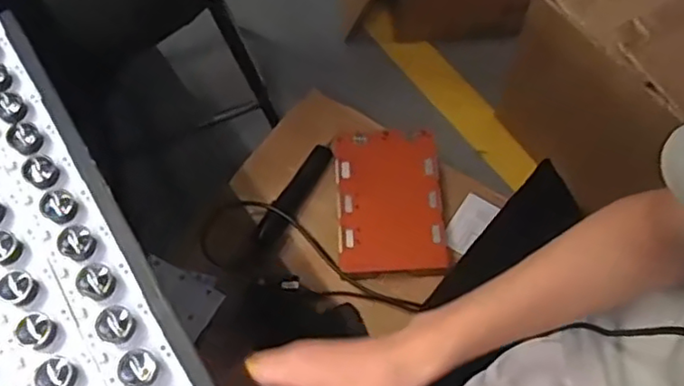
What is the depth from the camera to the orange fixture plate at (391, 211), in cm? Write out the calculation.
Edge pixels: (391, 130), (391, 272)
Physical size across the line of sight: about 23.3 cm
Size in pixels = 272 - 130 = 142 px
Focal length: about 640 px
Depth = focal length * physical size / size in pixels = 640 * 23.3 / 142 = 105.0 cm
